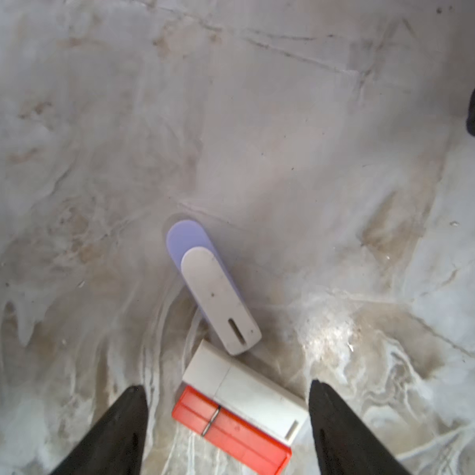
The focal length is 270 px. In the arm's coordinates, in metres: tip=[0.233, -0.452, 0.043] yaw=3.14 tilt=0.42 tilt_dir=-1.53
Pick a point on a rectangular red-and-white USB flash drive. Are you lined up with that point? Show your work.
Rectangular red-and-white USB flash drive: pixel (235, 406)
Where the gripper would land: (231, 369)
Offset right in the image ~ 0.001 m
Offset up in the image ~ -0.015 m
Image right, in the arm's axes = (cos(yaw), sin(yaw)) = (cos(3.14), sin(3.14)) = (-1.000, 0.002)
Image up, in the arm's axes = (-sin(yaw), cos(yaw)) = (-0.002, -1.000)
Move = offset right * image right + offset up * image up = 0.001 * (-1.000, 0.002) + (-0.015) * (-0.002, -1.000) = (-0.001, 0.015) m
Target = tip + move = (0.233, -0.452) + (-0.001, 0.015) = (0.232, -0.437) m
Length of the move = sqrt((-0.001)**2 + 0.015**2) = 0.015 m
Lined up (within 0.02 m)? 0.015 < 0.02, so yes
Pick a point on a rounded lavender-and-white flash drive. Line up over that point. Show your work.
Rounded lavender-and-white flash drive: pixel (211, 288)
Where the gripper would land: (231, 369)
Offset right in the image ~ -0.009 m
Offset up in the image ~ 0.031 m
Image right, in the arm's axes = (cos(yaw), sin(yaw)) = (cos(3.14), sin(3.14)) = (-1.000, 0.002)
Image up, in the arm's axes = (-sin(yaw), cos(yaw)) = (-0.002, -1.000)
Move = offset right * image right + offset up * image up = -0.009 * (-1.000, 0.002) + 0.031 * (-0.002, -1.000) = (0.009, -0.031) m
Target = tip + move = (0.233, -0.452) + (0.009, -0.031) = (0.242, -0.483) m
Length of the move = sqrt(0.009**2 + (-0.031)**2) = 0.032 m
Already lined up (within 0.02 m)? 0.032 >= 0.02, so no
